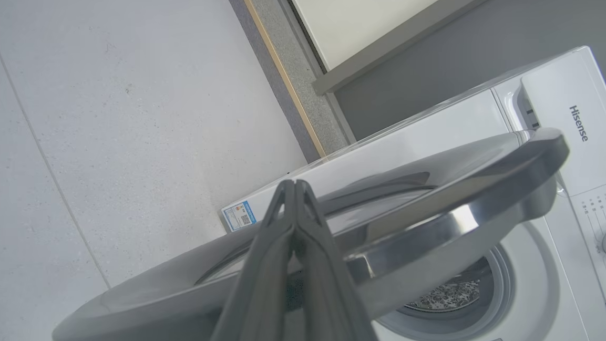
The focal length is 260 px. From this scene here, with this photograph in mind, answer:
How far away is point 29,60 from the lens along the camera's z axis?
0.542 metres

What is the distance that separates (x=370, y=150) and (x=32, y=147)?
0.697 meters

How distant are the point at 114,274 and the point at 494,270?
2.547 ft

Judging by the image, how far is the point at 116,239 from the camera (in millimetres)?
593

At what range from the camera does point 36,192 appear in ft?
1.633

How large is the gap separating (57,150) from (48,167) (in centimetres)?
4.6

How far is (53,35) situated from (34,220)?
1.530 ft

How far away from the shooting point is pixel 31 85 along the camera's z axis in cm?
53.5

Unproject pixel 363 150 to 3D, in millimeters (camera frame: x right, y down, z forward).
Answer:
(116, -39, 490)

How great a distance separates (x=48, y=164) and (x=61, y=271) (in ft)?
0.742

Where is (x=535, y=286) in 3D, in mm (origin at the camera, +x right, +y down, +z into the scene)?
(400, 200, 430)

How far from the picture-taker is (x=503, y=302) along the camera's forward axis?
1.532 ft

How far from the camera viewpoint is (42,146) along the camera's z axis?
0.527m

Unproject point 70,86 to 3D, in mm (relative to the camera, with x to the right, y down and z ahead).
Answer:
(-577, -208, 606)

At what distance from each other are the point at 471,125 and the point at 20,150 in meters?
0.853

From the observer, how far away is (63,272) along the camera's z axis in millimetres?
497

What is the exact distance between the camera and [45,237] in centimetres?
49.0

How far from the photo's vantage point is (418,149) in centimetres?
45.0
